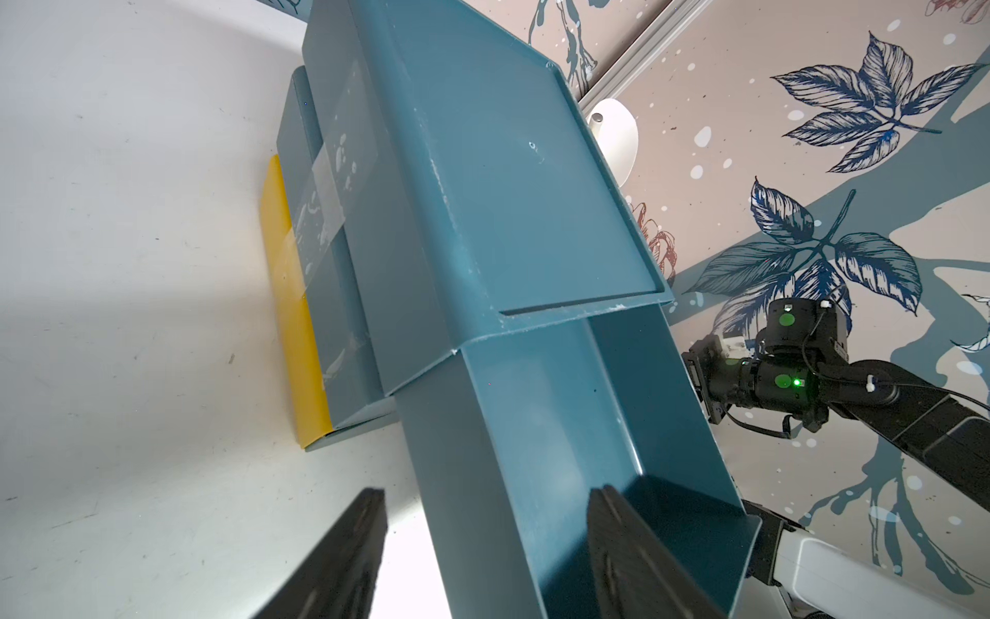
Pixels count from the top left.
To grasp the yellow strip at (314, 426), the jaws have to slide left.
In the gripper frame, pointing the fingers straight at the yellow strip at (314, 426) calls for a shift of 12 centimetres left and 8 centimetres down.
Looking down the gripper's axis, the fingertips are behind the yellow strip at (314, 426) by 11 centimetres.
